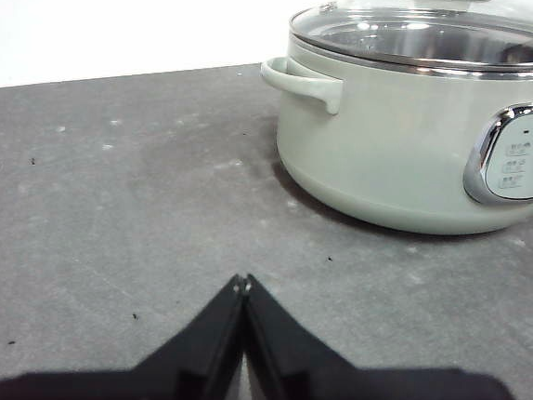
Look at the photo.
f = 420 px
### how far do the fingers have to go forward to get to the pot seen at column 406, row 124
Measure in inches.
about 6.5 in

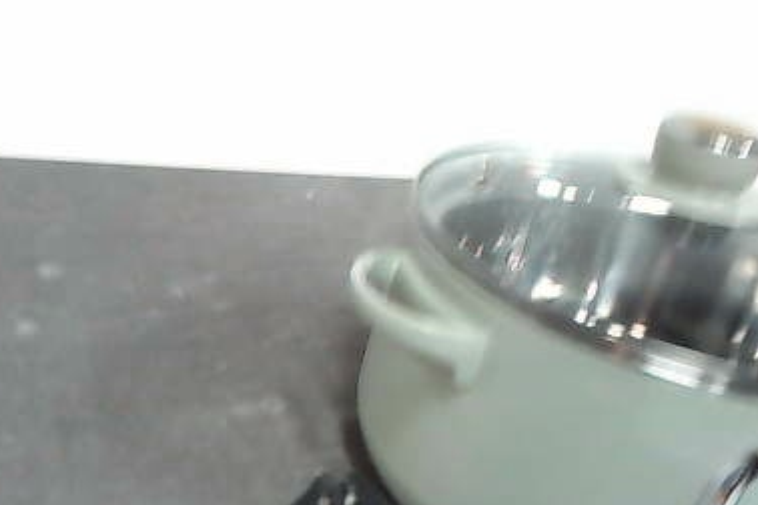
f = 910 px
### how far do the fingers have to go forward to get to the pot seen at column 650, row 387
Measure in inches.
about 7.0 in

